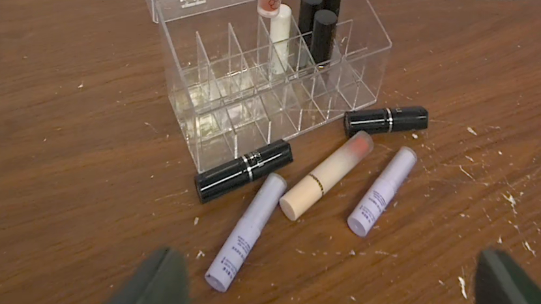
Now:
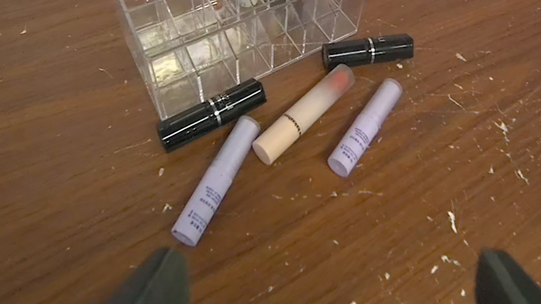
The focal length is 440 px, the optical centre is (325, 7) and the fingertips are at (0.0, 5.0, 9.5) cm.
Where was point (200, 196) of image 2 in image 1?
[232, 245]
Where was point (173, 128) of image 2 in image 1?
[209, 180]
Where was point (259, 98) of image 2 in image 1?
[286, 158]
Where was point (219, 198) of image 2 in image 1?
[248, 248]
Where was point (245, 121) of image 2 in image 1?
[273, 178]
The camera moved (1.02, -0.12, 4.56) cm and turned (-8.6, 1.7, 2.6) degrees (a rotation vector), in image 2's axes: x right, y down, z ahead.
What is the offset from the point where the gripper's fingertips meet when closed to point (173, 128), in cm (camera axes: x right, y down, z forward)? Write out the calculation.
Match in image 1: (209, 180)
Lens distortion: small
Without the rotation = (209, 180) rotated by (8.6, -1.7, -2.6) degrees = (207, 114)
Disparity in x = 207 − 173 = 34 px
Pixels from centre = 207 − 325 = -118 px
Depth = (focal length × move right − pixels from centre × move ahead) / disparity = (440 × 1.02 − (-118) × 4.56) / 34 = (448.8 − (-538.08)) / 34 = 986.88 / 34 = 29.0 cm
Right of the camera ≈ -10.0 cm
Down from the camera ≈ 7.4 cm
Offset = (right, down, depth) − fingertips = (-10.0, 7.4, 29.0) − (0.0, 5.0, 9.5) = (-10.0, 2.4, 19.5) cm
Would closing now pinch that exact spot? no
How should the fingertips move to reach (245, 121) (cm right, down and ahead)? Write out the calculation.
Match in image 1: (273, 178)
Lens distortion: small
Without the rotation = (273, 178) rotated by (8.6, -1.7, -2.6) degrees = (268, 108)
Disparity in x = 268 − 245 = 23 px
Pixels from centre = 268 − 325 = -57 px
Depth = (focal length × move right − pixels from centre × move ahead) / disparity = (440 × 1.02 − (-57) × 4.56) / 23 = (448.8 − (-259.92)) / 23 = 708.72 / 23 = 30.8 cm
Right of the camera ≈ -5.6 cm
Down from the camera ≈ 7.5 cm
Offset = (right, down, depth) − fingertips = (-5.6, 7.5, 30.8) − (0.0, 5.0, 9.5) = (-5.6, 2.5, 21.3) cm
Would closing now pinch that exact spot? no
